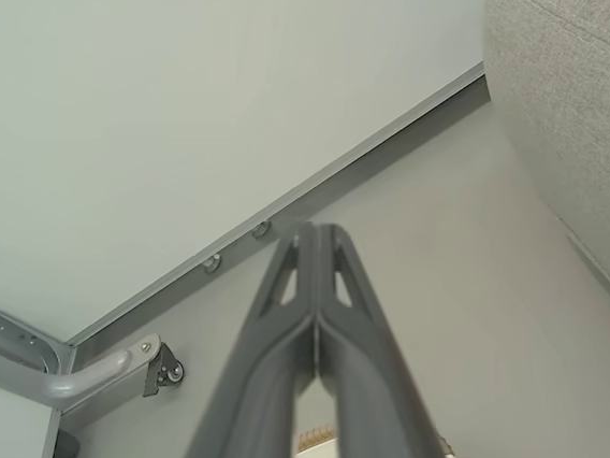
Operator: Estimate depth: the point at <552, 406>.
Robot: Roughly 48.8 cm.
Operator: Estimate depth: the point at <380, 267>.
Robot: Roughly 70.8 cm.
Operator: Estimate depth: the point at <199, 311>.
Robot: Roughly 89.0 cm.
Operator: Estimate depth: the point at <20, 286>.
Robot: Roughly 82.7 cm.
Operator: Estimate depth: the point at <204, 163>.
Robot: Roughly 73.5 cm.
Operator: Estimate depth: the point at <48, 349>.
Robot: Roughly 90.9 cm.
